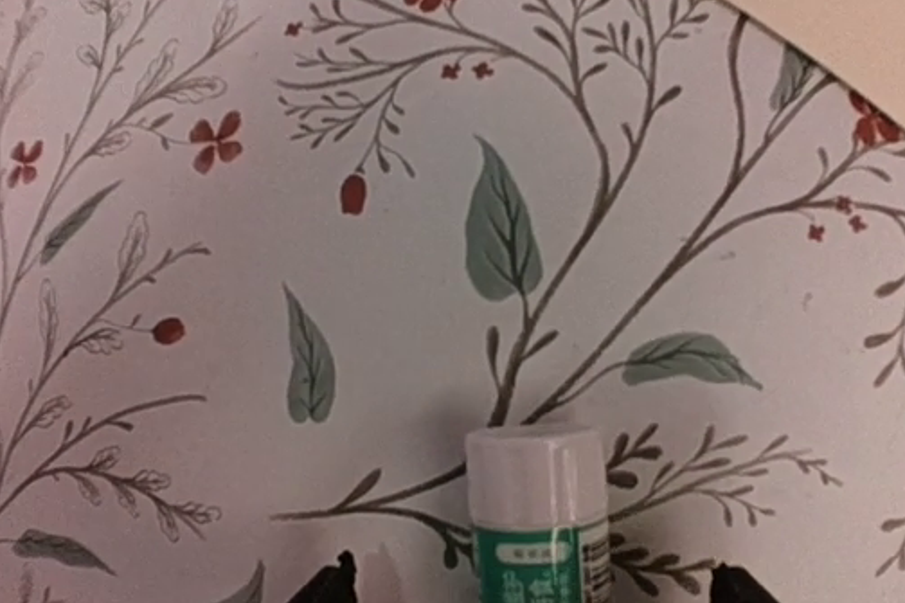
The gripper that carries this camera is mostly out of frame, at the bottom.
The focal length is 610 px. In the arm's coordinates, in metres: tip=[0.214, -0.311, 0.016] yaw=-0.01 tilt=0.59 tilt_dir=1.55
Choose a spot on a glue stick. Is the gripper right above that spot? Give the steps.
Glue stick: at (537, 540)
Going straight down, the gripper lands at: (533, 599)
Error right in the picture: about 0.001 m
Error up in the picture: about 0.013 m
Picture right, in the arm's axes = (cos(yaw), sin(yaw)) = (cos(-0.01), sin(-0.01)) = (1.000, -0.010)
Picture up, in the arm's axes = (-sin(yaw), cos(yaw)) = (0.010, 1.000)
Move = error right * picture right + error up * picture up = 0.001 * (1.000, -0.010) + 0.013 * (0.010, 1.000) = (0.001, 0.013) m
Target = tip + move = (0.214, -0.311) + (0.001, 0.013) = (0.215, -0.298) m
Distance to move = sqrt(0.001^2 + 0.013^2) = 0.013 m
Lined up (within 0.02 m)? 0.013 < 0.02, so yes
